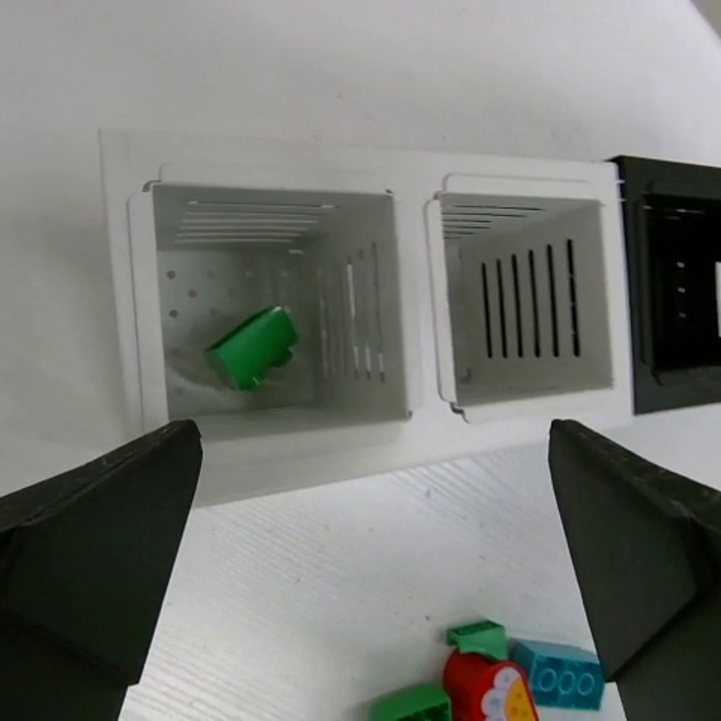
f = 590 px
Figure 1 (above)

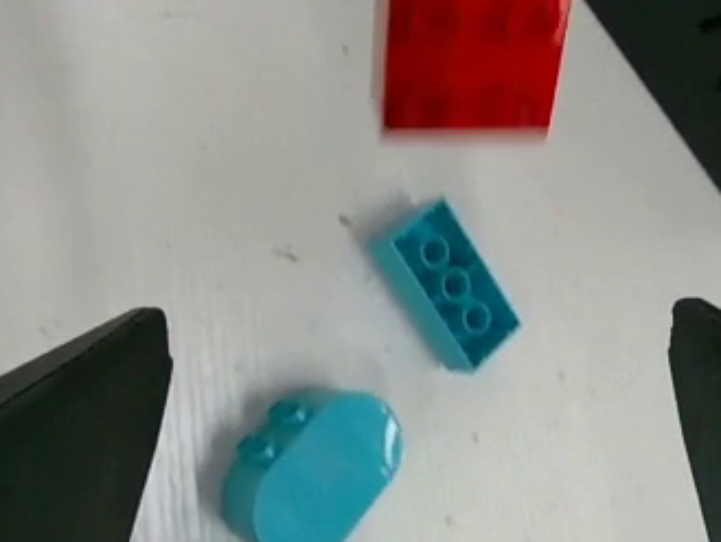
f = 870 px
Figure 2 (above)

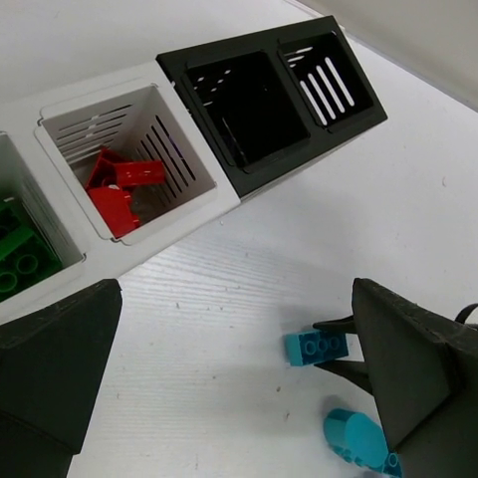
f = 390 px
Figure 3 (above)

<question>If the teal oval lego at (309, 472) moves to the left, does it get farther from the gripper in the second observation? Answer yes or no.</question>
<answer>yes</answer>
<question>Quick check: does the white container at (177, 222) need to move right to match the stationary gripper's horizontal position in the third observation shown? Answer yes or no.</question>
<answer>yes</answer>
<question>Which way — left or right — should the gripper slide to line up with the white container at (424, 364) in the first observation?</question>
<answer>right</answer>
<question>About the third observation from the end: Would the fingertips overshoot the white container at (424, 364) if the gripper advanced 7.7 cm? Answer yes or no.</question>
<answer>yes</answer>
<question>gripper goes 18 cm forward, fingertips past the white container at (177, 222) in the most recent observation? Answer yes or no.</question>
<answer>yes</answer>
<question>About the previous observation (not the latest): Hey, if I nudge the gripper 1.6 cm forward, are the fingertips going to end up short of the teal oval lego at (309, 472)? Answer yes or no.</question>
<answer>yes</answer>
